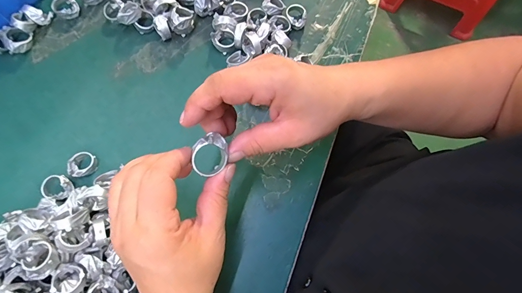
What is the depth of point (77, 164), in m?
0.300
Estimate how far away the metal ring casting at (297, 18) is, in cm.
35.5
